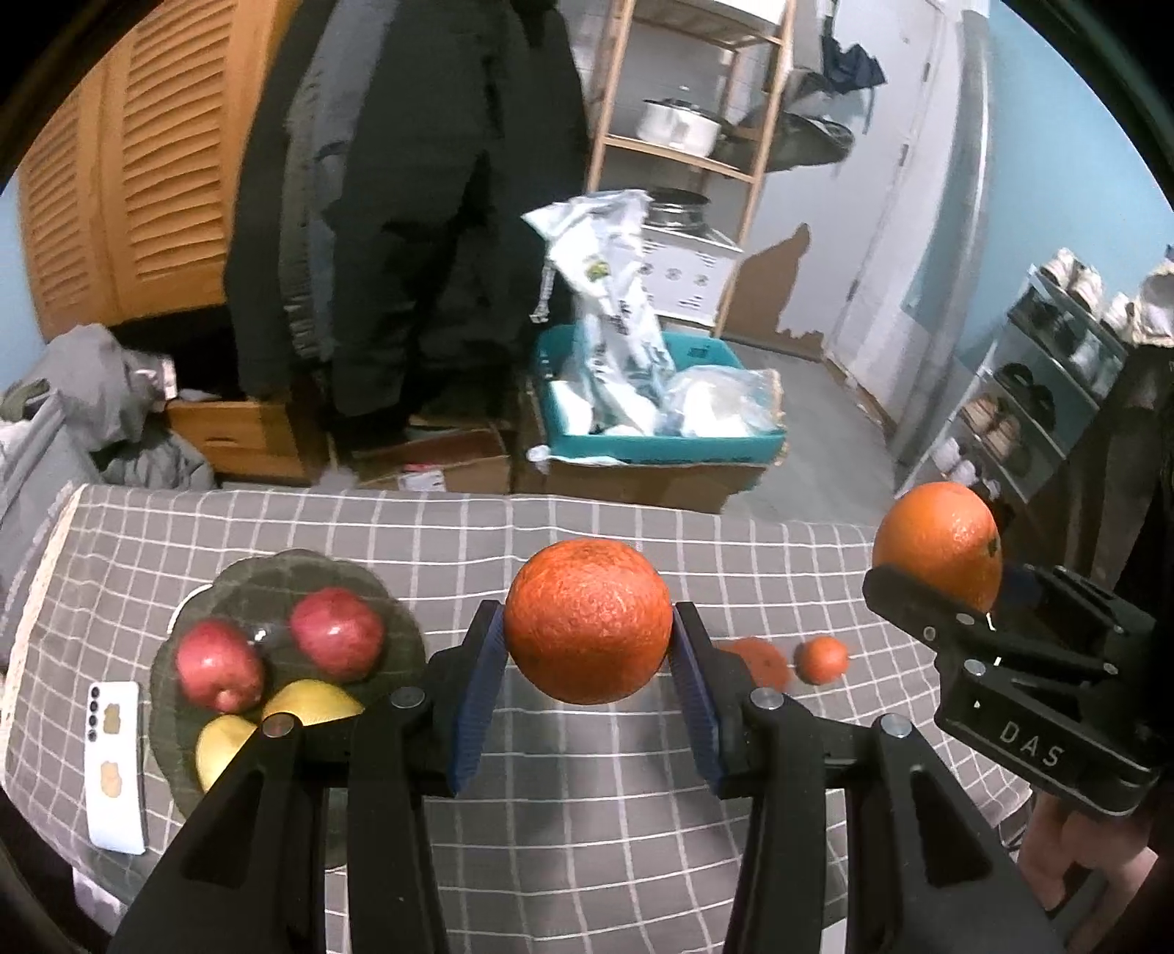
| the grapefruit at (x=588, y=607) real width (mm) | 41 |
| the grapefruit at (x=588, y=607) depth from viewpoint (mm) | 99 |
